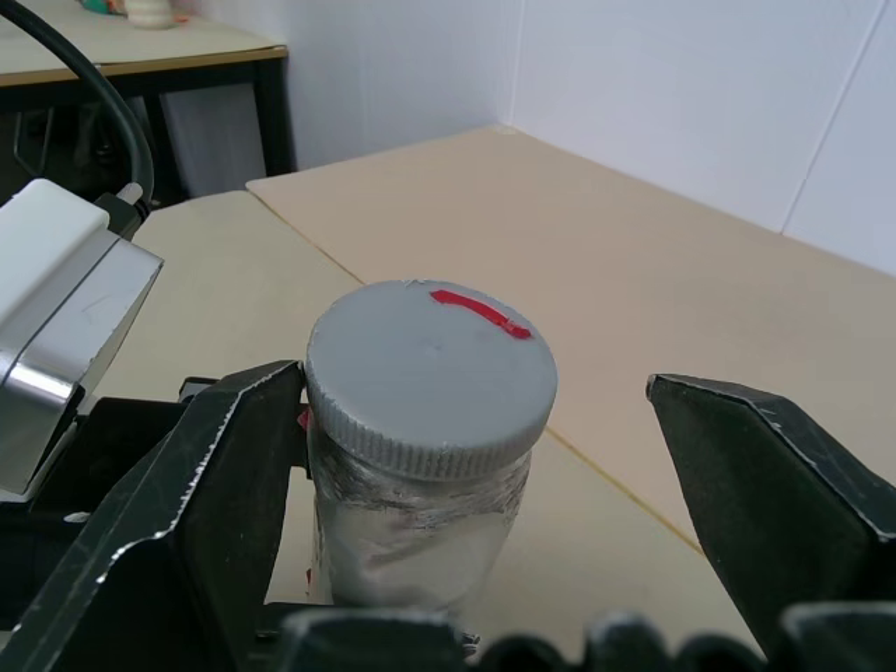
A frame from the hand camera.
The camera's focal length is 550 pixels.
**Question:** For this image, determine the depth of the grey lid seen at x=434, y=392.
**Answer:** 87 mm

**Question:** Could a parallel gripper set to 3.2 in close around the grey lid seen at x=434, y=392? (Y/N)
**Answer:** Y

